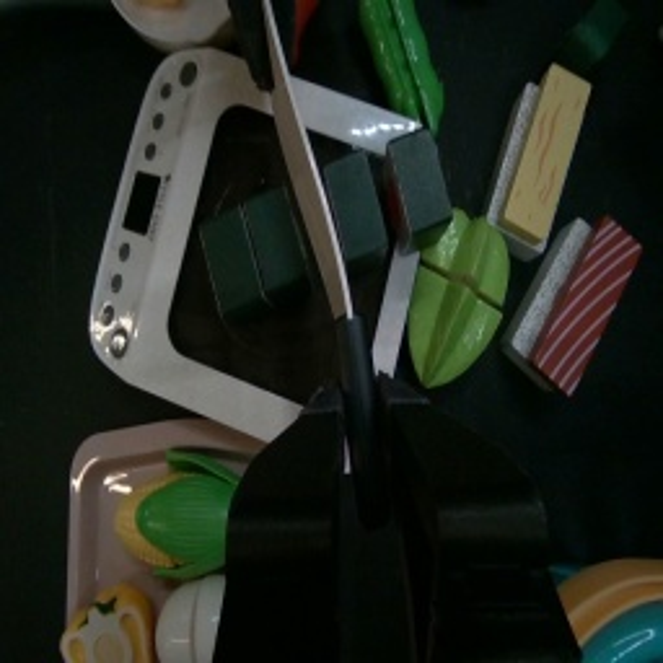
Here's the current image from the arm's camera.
3D dist the green slice at column 462, row 291 to the striped block at column 591, row 286 = 0.080m
the green slice observed depth = 0.233m
the tan block at column 539, row 143 grip opening = 0.041m
